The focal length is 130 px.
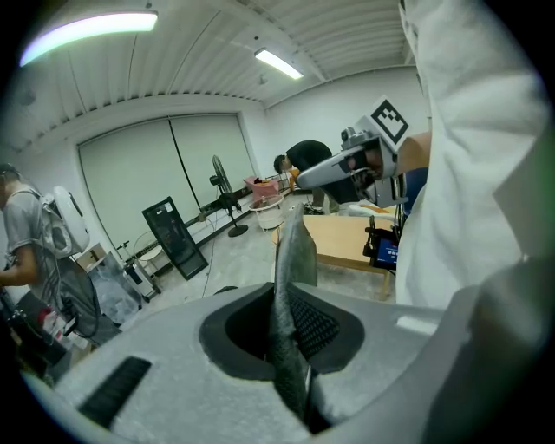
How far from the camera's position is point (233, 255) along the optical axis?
1.833 m

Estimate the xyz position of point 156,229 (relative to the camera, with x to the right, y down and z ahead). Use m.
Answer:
(-1.431, 0.136, 1.219)

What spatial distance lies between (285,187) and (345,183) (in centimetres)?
409.0

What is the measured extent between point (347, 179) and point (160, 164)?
117.12 inches

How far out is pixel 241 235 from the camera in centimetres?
234.9

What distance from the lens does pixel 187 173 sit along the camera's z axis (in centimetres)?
228.9

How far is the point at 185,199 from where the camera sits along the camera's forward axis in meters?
2.305

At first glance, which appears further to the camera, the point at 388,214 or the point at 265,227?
the point at 265,227

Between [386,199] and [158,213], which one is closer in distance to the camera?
[386,199]

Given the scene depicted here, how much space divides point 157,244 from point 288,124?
4337 millimetres

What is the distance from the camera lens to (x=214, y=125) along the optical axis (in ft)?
8.425

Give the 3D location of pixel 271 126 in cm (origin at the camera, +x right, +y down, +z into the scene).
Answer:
(-17.6, -292.4, 365.5)

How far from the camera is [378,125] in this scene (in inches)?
4.99

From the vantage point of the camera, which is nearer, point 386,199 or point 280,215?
point 386,199

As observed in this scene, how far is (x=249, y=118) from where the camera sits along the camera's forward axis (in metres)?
3.074

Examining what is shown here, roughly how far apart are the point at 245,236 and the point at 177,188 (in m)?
1.665

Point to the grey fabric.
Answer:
(293, 251)

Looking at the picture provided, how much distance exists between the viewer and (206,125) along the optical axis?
2.423m
